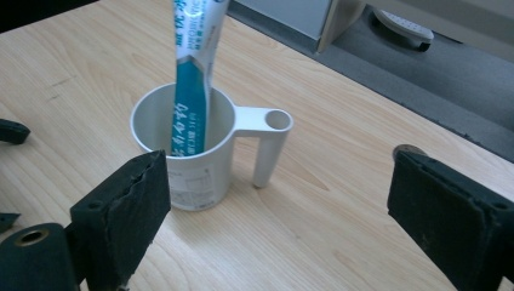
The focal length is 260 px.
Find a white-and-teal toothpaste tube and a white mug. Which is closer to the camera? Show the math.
White-and-teal toothpaste tube: at (199, 13), depth ≈ 16.1 cm
White mug: at (199, 172), depth ≈ 18.8 cm
Compare the depths: 16.1 < 18.8
Answer: white-and-teal toothpaste tube
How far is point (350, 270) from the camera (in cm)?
23.2
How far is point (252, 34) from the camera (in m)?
0.441
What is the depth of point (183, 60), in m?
0.171
